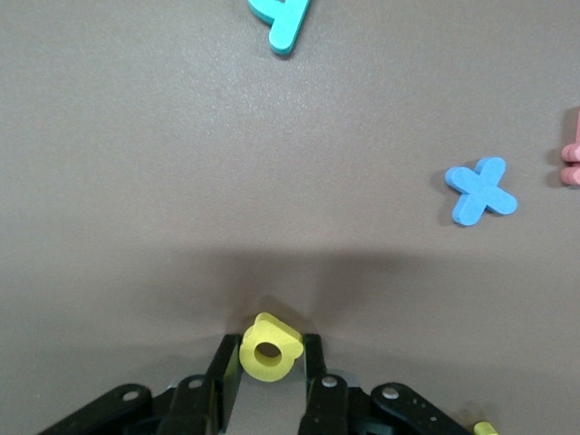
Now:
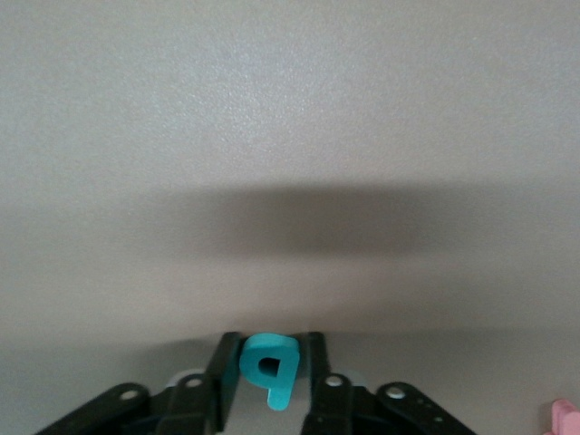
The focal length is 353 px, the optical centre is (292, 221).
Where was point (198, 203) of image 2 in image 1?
out of view
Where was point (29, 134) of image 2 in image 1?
out of view
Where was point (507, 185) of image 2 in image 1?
out of view
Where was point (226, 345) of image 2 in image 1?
on the gripper
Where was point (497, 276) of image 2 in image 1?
out of view
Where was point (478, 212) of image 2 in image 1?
out of view
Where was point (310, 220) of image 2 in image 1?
out of view
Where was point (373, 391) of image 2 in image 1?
on the gripper
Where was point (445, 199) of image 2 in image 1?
out of view
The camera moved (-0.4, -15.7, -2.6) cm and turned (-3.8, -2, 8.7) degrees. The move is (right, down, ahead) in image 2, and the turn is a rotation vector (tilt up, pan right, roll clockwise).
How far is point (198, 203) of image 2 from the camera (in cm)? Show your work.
Match in image 1: out of view, so can't triangulate
Depth: about 14.5 cm
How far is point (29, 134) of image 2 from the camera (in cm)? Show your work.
Match in image 1: out of view, so can't triangulate
Depth: about 14.2 cm
